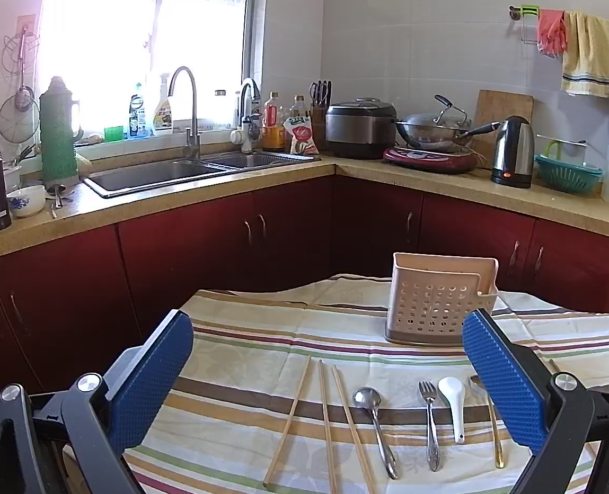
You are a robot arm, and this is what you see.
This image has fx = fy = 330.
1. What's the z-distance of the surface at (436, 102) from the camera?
133.5 cm.
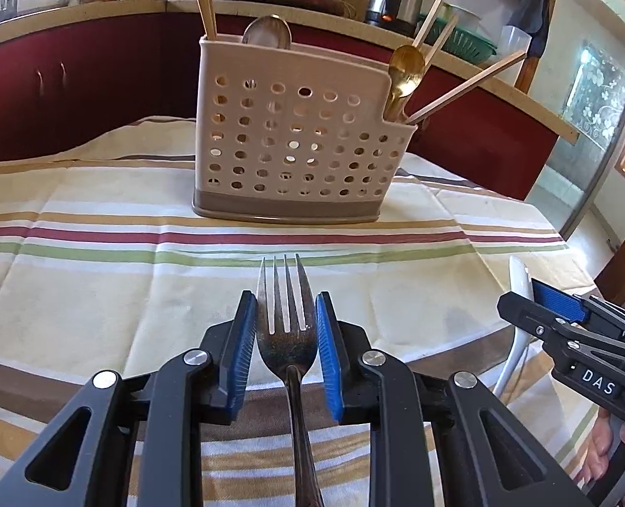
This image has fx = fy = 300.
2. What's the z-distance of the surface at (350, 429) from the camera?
15.2 cm.
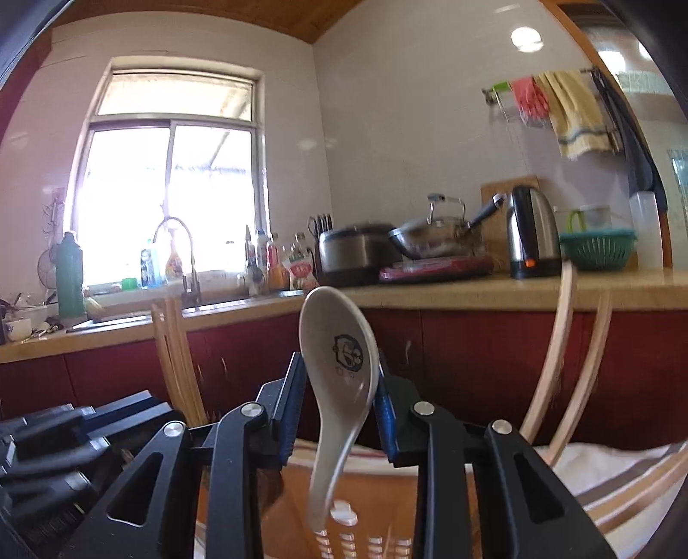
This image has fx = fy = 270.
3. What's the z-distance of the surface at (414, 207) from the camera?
115.8 cm.
